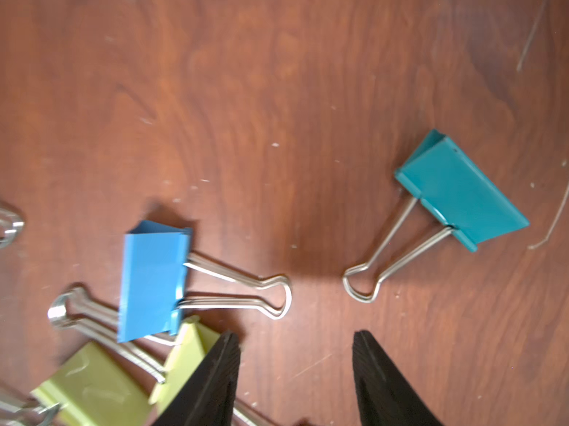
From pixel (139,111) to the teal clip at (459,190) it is 5.7 in.
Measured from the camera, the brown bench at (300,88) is 4.3 in away.
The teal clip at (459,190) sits 3.9 in from the camera.
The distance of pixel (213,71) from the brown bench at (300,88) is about 1.6 in.
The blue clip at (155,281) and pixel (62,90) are 3.6 in apart.
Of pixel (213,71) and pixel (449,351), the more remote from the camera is pixel (449,351).
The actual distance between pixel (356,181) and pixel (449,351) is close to 4.1 in.
